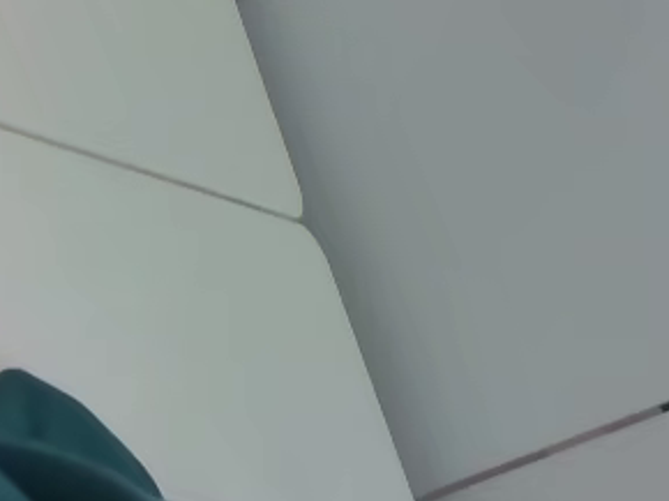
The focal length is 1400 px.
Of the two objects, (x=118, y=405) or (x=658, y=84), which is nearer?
(x=118, y=405)

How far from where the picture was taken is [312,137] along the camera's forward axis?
99.0cm

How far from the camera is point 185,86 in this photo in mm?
854

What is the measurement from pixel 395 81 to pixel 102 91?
0.282m

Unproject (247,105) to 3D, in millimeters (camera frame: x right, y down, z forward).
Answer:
(-58, -98, 937)

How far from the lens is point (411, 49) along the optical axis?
38.13 inches

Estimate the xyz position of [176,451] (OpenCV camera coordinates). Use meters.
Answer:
(-0.074, 0.094, 0.654)

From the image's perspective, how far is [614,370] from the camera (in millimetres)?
899

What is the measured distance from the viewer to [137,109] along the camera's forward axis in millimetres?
776

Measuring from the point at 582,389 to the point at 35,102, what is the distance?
1.355 feet

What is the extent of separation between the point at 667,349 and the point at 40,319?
0.443 metres

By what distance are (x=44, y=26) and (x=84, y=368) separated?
7.85 inches

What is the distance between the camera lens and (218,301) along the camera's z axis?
76.6 cm

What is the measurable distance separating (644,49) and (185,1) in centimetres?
29.6

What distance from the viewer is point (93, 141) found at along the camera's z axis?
71.0cm

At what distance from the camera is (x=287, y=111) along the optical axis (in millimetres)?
999

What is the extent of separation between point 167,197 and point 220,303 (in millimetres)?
65

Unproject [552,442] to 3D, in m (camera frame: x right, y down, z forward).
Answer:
(0.139, 0.123, 0.912)

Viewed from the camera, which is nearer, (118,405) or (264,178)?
(118,405)

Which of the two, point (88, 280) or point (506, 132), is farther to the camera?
point (506, 132)

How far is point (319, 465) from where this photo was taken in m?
0.795
